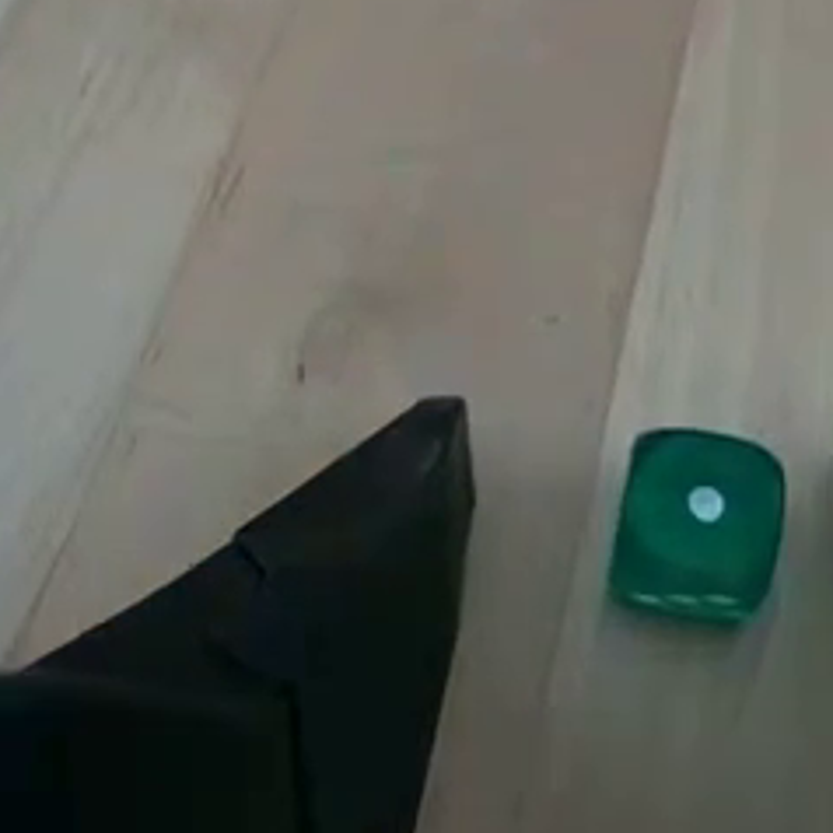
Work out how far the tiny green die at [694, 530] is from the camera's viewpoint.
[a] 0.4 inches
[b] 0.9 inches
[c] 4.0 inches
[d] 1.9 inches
c
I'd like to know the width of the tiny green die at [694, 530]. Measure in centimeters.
1.5 centimeters.
